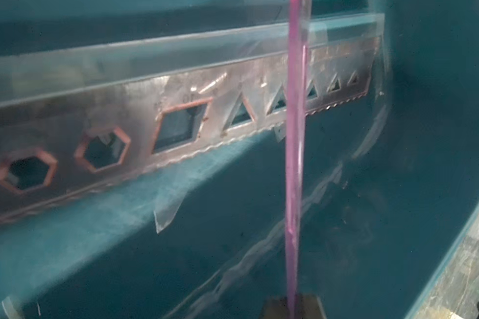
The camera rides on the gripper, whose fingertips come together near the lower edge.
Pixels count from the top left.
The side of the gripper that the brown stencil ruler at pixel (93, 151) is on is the left.
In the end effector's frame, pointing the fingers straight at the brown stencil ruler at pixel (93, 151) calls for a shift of 5.5 centimeters to the left and 3.8 centimeters up.
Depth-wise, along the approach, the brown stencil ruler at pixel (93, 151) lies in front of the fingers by 2.1 centimeters.
